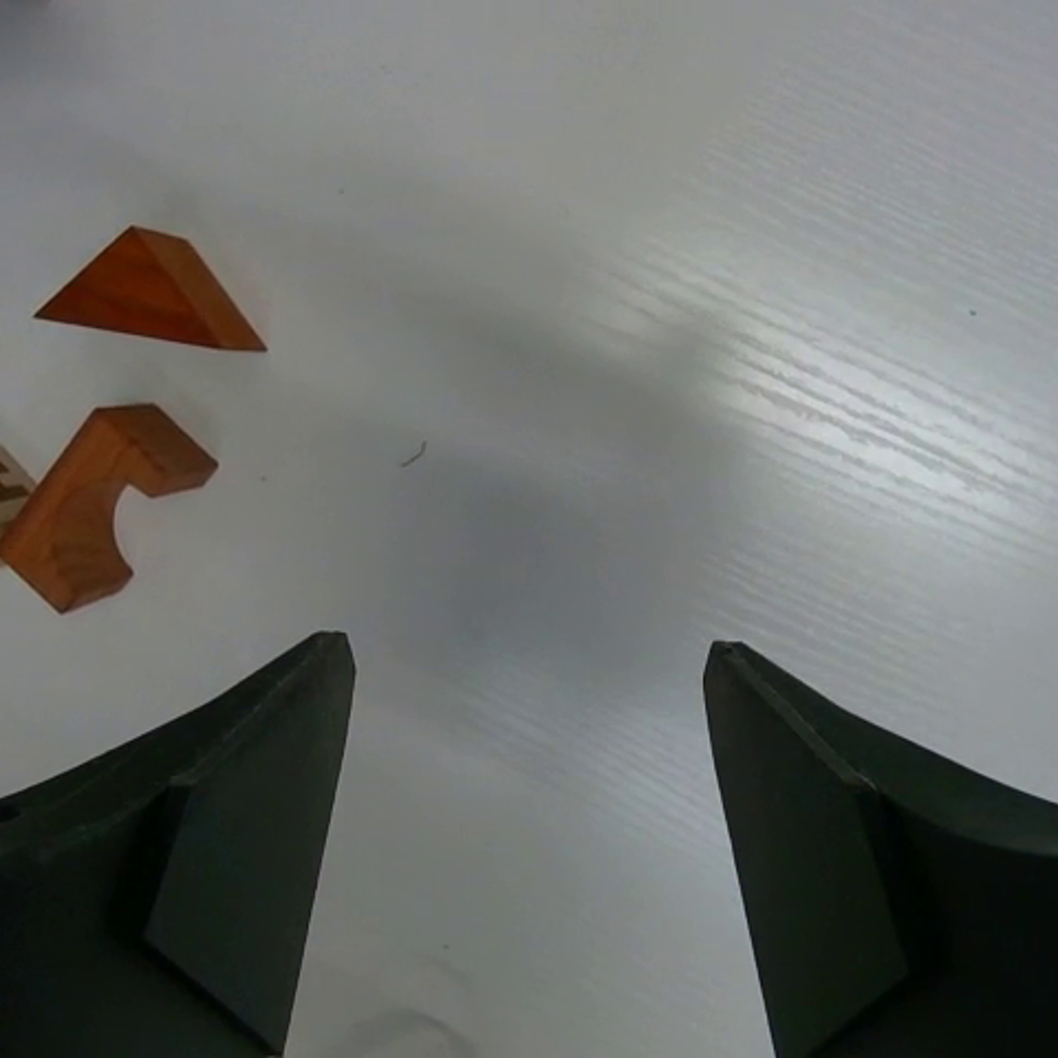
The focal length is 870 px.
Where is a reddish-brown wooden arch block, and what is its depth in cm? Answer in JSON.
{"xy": [62, 549], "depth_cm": 26.1}
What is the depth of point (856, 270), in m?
0.23
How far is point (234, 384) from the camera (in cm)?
26.9
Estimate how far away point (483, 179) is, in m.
0.24
